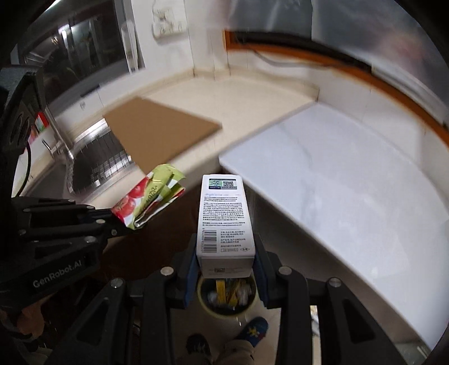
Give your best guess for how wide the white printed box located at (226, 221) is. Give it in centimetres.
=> 4 centimetres
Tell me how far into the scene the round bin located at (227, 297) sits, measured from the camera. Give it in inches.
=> 27 inches
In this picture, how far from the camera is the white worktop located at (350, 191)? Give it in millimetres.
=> 208 millimetres
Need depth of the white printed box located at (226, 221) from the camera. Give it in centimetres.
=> 11 centimetres
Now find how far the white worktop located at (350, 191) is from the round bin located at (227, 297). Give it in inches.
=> 27 inches
